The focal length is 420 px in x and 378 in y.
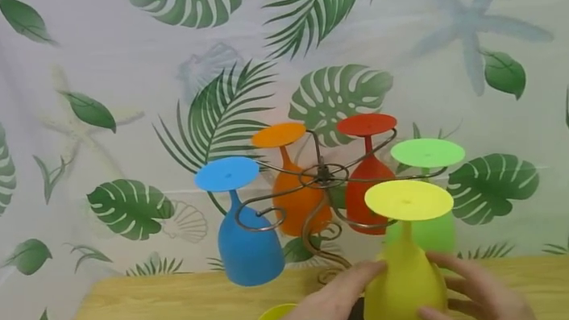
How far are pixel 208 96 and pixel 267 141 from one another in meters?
0.112

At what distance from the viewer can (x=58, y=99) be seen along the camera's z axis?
60.4cm

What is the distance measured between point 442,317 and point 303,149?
0.329 metres

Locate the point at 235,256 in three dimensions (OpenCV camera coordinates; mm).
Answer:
(-63, 138, 536)

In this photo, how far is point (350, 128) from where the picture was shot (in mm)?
545

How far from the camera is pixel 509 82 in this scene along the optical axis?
58.2cm

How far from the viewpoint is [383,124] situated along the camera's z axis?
1.754 ft

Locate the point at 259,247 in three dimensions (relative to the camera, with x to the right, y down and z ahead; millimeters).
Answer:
(-33, 124, 536)

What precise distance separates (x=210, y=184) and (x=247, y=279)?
6.38 inches

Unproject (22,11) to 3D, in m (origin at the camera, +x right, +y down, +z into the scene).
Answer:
(-0.342, -0.215, 0.533)

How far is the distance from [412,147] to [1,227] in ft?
1.768

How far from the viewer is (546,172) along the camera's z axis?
65.5 centimetres

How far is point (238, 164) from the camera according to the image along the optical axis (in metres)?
0.488

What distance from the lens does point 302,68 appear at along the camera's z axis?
1.838 ft

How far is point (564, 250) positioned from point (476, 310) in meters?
0.414

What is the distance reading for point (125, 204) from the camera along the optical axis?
2.315 ft

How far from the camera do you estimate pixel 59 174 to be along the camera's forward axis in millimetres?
676
